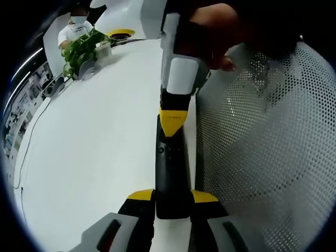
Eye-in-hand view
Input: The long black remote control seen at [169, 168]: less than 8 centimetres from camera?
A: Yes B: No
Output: B
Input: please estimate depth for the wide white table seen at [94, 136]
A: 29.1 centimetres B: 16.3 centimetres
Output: B
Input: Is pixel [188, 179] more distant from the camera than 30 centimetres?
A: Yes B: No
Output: B
